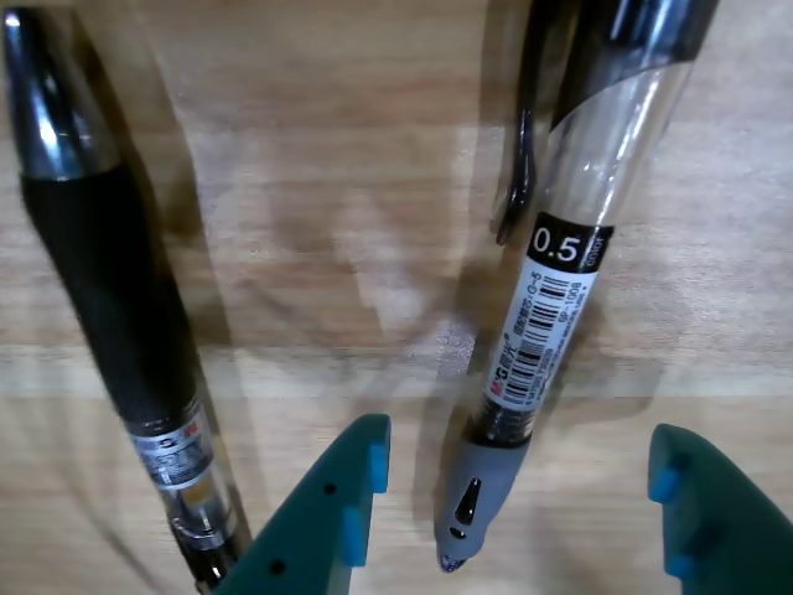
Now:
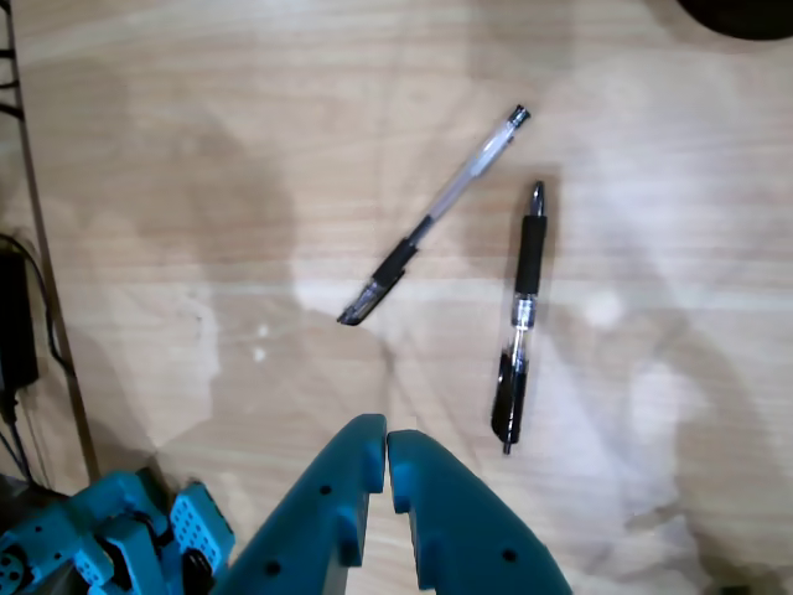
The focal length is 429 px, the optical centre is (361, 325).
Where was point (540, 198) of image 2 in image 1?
moved
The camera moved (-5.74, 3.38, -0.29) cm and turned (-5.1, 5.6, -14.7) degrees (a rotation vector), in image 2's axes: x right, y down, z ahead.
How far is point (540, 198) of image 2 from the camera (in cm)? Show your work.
In image 1: it moved, so can't triangulate
Depth ≈ 17.6 cm
